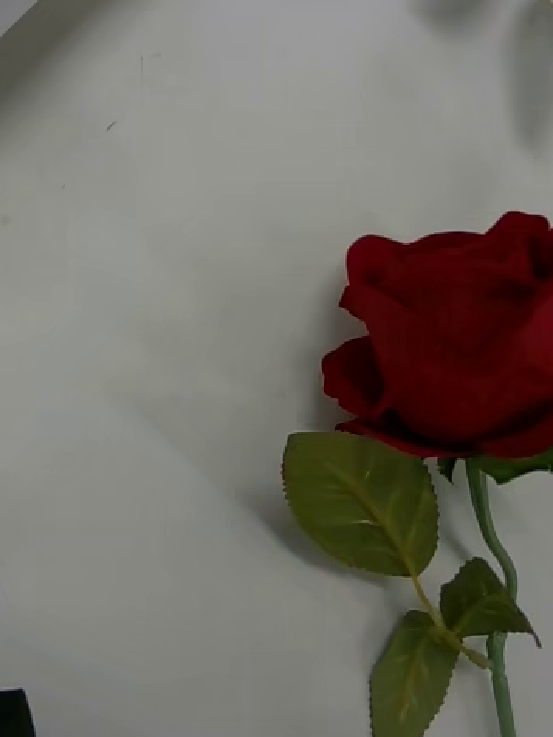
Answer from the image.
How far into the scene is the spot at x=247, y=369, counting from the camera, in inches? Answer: Approximately 8 in
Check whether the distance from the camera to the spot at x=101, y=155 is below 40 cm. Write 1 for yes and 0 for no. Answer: 1
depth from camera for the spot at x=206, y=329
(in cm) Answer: Approximately 21 cm
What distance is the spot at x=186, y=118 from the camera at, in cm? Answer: Approximately 21 cm
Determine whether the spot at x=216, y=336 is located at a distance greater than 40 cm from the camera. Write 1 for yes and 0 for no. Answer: 0
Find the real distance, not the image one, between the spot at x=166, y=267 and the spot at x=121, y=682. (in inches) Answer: Approximately 5 in
